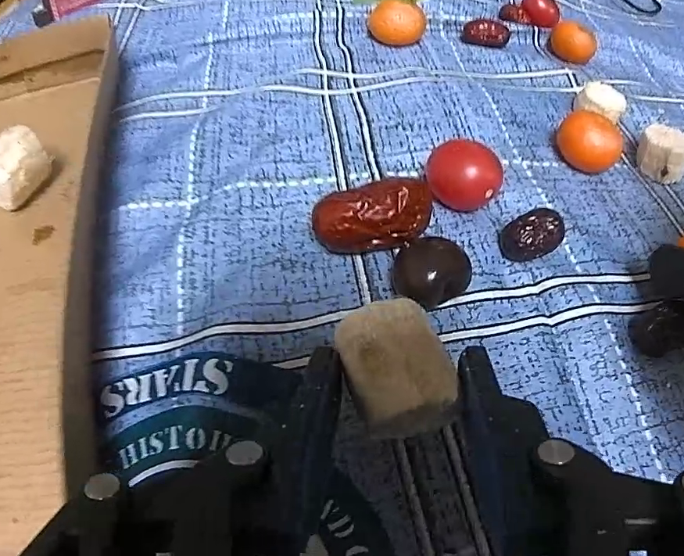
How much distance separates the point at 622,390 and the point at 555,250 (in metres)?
0.065

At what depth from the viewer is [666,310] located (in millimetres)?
149

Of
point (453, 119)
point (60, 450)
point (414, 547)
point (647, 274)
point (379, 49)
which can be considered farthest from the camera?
point (379, 49)

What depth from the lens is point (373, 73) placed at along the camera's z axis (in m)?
0.257

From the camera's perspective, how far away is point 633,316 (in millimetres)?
163

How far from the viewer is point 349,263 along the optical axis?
181 mm

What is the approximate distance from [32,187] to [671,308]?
0.908ft

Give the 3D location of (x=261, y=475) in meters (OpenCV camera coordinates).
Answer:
(-0.015, 0.035, 0.079)

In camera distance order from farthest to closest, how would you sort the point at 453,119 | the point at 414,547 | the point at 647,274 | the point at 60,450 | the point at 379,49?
the point at 379,49
the point at 453,119
the point at 647,274
the point at 414,547
the point at 60,450

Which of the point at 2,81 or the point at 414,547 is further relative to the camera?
the point at 2,81

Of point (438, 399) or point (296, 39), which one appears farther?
point (296, 39)

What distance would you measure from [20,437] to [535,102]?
0.957 ft

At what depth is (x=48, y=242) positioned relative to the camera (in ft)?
0.597

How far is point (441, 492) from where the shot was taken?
0.432 ft

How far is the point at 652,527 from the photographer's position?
0.059 metres

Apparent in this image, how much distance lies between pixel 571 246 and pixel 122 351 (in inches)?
7.06

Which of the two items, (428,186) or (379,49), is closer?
(428,186)

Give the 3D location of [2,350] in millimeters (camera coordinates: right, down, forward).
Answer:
(-132, 31, 151)

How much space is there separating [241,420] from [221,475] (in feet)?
0.229

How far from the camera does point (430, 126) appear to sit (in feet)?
0.747

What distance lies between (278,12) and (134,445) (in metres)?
0.295

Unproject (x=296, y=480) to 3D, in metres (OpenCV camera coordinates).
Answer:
(-0.009, 0.035, 0.078)

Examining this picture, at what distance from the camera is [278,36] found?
283 millimetres
